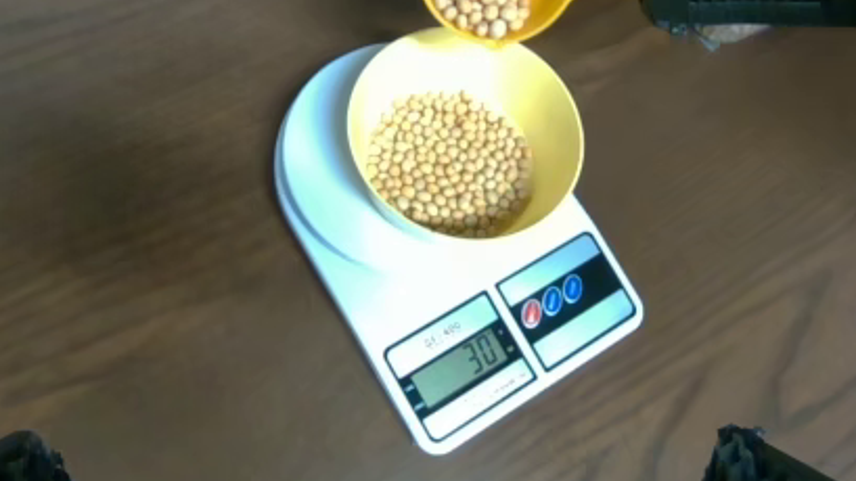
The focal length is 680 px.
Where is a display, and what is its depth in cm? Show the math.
Location: (461, 364)
Endpoints: (418, 393), (498, 343)
Size in the image = √((498 − 418)² + (393 − 343)²) = 94 px
Real size ≈ 5.1 cm
Distance = focal length × real size / size in the image = 680 × 5.1 / 94 = 36.9 cm
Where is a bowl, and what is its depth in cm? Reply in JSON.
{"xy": [430, 61], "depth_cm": 37.9}
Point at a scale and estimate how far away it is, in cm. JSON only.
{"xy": [480, 316], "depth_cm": 37.0}
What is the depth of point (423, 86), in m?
0.388
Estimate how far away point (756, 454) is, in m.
0.089
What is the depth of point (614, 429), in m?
0.378
